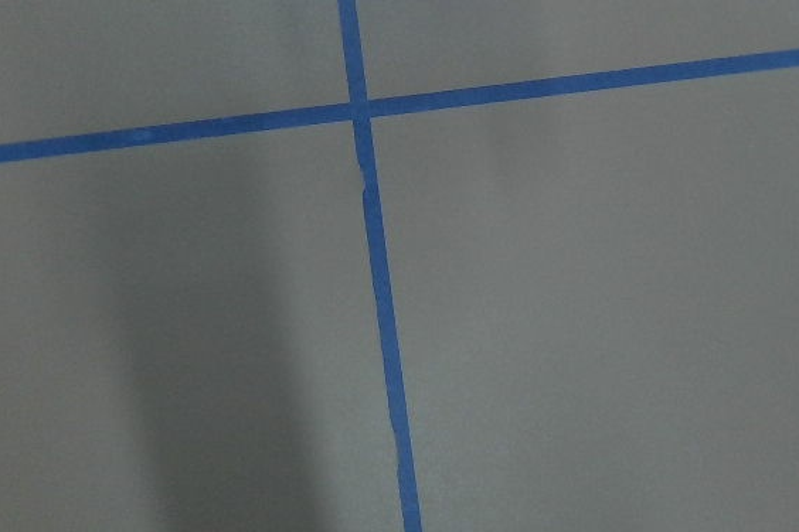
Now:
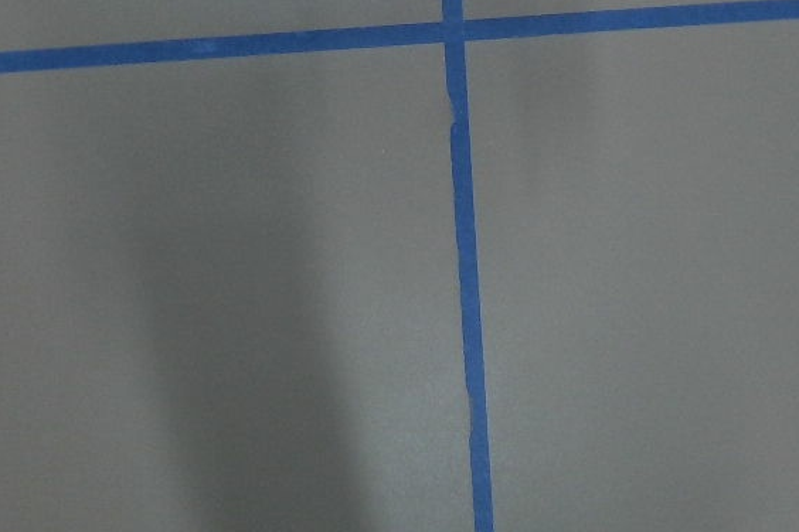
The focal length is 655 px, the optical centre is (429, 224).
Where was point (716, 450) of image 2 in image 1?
[620, 467]
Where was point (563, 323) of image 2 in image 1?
[473, 360]
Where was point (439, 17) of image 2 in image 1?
[347, 99]
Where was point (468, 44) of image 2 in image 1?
[373, 120]
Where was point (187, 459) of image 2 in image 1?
[139, 507]
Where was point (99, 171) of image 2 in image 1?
[51, 249]
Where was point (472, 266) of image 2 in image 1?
[389, 314]
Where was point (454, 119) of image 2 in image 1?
[365, 186]
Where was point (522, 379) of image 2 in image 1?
[441, 413]
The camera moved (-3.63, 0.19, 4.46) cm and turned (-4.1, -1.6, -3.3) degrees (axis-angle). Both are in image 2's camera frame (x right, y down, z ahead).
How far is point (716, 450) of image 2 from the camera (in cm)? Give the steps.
Match in image 1: (620, 467)
Lens distortion: small
Without the rotation = (620, 467) rotated by (4.1, 1.6, 3.3) degrees = (622, 428)
Shift in x = 622 − 716 = -94 px
Pixels from centre = 622 − 429 = 193 px
Depth = (focal length × move right − pixels from centre × move ahead) ÷ shift = (655 × (-3.63) − 193 × 4.46) ÷ (-94) = (-2377.65 − 860.78) ÷ (-94) = -3238.43 ÷ (-94) = 34.5 cm
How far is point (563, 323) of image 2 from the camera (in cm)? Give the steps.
Match in image 1: (473, 360)
Lens distortion: small
Without the rotation = (473, 360) rotated by (4.1, 1.6, 3.3) degrees = (484, 315)
Shift in x = 484 − 563 = -79 px
Pixels from centre = 484 − 429 = 55 px
Depth = (focal length × move right − pixels from centre × move ahead) ÷ shift = (655 × (-3.63) − 55 × 4.46) ÷ (-79) = (-2377.65 − 245.3) ÷ (-79) = -2622.95 ÷ (-79) = 33.2 cm
